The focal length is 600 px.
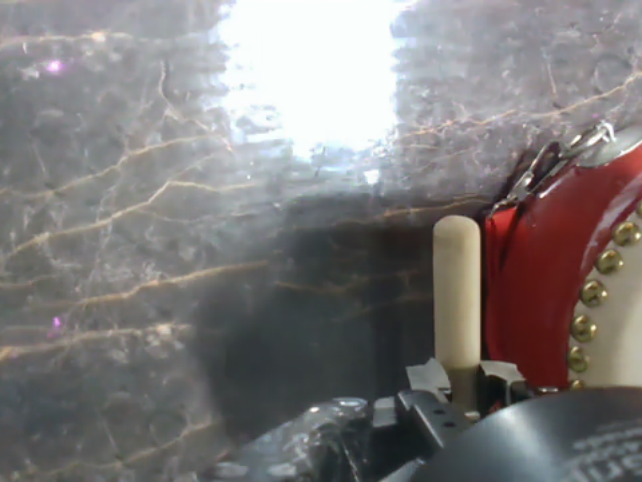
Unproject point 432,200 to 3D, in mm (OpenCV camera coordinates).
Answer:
(58, -21, 313)

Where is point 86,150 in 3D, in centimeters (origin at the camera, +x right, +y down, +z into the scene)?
(-11.6, -4.5, 31.0)

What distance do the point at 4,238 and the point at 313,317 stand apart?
0.529ft

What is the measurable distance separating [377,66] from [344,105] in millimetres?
25

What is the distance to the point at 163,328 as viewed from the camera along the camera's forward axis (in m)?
0.325

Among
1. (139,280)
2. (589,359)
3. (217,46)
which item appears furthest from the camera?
(139,280)

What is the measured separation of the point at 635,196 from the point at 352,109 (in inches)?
5.63

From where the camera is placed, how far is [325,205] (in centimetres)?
31.4

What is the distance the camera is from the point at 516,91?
0.996 feet

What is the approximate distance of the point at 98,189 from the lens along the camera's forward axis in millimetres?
313

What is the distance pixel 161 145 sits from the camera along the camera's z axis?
0.309 metres

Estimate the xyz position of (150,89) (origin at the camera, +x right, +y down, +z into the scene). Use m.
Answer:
(-0.084, -0.075, 0.304)

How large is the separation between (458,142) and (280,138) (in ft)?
0.299

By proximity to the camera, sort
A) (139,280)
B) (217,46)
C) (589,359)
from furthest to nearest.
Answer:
(139,280)
(217,46)
(589,359)

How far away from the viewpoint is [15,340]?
0.326m

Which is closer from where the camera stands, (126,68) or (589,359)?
(589,359)

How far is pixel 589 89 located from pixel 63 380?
0.313m

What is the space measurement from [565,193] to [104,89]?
0.222 m

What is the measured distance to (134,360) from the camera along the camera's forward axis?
328 mm

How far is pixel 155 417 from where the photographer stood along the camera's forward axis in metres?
0.333

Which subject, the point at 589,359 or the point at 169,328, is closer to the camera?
the point at 589,359

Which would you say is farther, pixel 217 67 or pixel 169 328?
pixel 169 328

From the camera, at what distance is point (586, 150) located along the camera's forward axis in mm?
254
